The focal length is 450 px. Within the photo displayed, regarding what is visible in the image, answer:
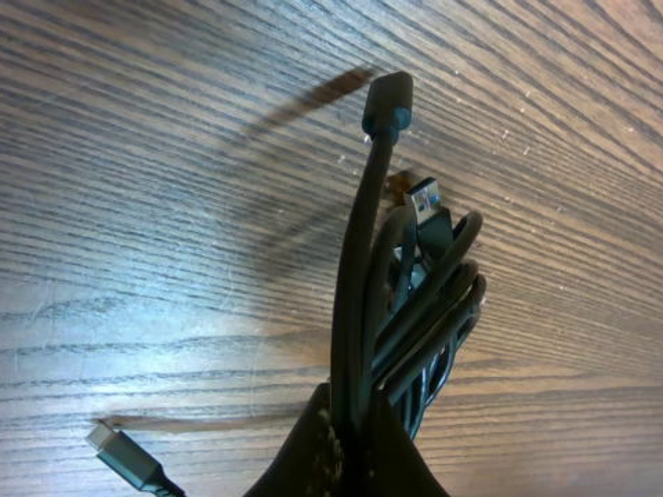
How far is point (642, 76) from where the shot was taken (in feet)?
0.532

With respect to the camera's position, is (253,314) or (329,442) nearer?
(329,442)

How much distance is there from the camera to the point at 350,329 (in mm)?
85

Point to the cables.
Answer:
[415,318]

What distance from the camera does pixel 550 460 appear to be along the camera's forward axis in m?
0.291

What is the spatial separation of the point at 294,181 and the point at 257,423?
0.376ft

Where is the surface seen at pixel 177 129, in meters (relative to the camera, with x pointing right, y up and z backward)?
(-0.044, 0.035, -0.133)

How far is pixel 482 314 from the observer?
0.203 m

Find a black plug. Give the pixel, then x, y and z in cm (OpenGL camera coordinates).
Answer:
(388,102), at (1.6, 4.1, -12.5)

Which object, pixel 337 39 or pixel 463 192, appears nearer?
pixel 337 39

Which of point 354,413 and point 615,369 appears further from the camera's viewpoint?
point 615,369

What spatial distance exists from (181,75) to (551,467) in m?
0.324

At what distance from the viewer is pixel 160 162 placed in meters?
0.136

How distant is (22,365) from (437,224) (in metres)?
0.152

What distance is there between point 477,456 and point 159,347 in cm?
19.8

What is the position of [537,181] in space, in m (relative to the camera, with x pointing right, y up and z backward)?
(0.082, 0.027, -0.174)

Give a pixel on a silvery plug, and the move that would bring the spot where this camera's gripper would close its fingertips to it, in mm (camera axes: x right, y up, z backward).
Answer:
(419,198), offset (27, 52, -64)

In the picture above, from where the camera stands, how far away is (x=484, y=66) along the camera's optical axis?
0.477ft

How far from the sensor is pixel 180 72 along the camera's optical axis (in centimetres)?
12.6

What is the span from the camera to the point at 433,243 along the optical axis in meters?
0.161
